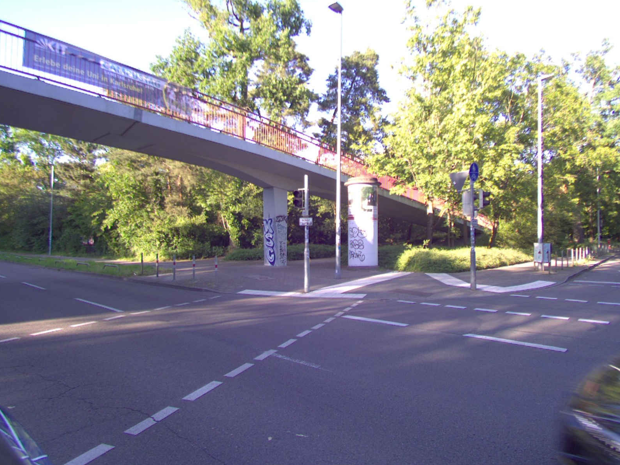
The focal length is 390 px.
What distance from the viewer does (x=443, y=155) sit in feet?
68.1

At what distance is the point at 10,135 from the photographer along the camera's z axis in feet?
213

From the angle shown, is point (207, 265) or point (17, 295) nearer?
point (17, 295)

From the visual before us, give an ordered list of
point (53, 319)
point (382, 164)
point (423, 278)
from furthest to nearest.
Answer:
point (382, 164) → point (423, 278) → point (53, 319)

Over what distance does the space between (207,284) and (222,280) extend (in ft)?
2.56

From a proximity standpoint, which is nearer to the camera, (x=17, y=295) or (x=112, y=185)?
(x=17, y=295)

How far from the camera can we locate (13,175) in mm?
47456

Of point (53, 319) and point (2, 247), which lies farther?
point (2, 247)

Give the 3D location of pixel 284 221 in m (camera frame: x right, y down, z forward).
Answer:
(-1.27, -0.55, 19.72)

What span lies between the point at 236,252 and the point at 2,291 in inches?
643

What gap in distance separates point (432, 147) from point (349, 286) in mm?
9213

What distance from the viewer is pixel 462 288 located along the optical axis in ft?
41.4

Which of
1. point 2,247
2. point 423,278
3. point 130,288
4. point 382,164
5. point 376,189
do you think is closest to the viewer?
point 130,288

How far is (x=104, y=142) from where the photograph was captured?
46.6 feet

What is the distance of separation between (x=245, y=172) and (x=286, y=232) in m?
3.75

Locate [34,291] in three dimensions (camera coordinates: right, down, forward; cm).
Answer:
(-848, 177, 1209)

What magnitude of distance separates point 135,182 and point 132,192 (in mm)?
1289

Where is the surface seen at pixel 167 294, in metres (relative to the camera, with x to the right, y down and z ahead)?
(-4.39, 1.86, 12.03)

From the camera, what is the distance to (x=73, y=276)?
19103mm

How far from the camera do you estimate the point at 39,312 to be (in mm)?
8333

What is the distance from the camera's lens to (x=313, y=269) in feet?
59.8

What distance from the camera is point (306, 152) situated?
18862 mm

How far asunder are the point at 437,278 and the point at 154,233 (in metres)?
19.0
